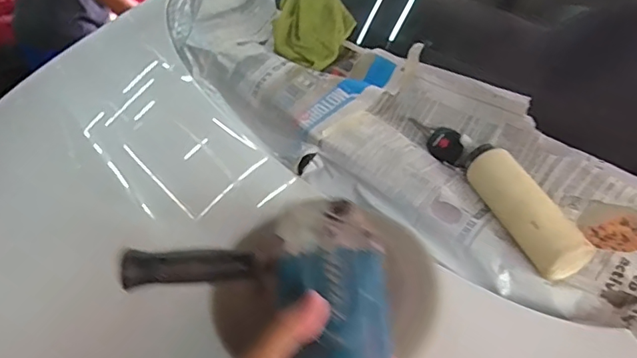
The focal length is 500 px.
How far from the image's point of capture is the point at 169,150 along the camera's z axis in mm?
2240

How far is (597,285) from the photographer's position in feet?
1.653

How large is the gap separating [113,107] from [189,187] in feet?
1.615

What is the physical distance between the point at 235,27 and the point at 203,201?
1.397 meters

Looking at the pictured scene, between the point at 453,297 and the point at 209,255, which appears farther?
the point at 453,297

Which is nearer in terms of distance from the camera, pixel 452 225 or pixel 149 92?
pixel 452 225

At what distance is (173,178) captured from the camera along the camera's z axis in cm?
227.8

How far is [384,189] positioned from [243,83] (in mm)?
342

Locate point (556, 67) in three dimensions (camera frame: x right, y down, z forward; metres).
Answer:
(0.414, -0.193, 0.884)

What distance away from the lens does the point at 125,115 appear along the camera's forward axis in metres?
2.033

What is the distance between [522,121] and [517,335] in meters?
0.260

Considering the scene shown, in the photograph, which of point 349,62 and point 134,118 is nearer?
point 349,62

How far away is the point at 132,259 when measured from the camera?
41.8 cm

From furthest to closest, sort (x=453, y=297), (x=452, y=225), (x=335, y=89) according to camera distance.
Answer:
1. (x=335, y=89)
2. (x=452, y=225)
3. (x=453, y=297)

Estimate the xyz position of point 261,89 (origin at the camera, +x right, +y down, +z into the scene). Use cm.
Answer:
(-9.0, -14.0, 79.3)

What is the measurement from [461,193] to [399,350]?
19.5 cm

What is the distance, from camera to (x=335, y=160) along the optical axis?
655 millimetres

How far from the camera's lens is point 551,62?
893mm

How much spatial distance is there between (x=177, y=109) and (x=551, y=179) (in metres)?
1.859

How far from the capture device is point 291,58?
82.9 cm

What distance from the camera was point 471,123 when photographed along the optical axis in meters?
0.642

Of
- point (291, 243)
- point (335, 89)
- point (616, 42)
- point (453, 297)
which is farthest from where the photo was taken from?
point (616, 42)

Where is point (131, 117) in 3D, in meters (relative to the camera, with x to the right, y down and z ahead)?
(-0.770, -0.251, 2.067)
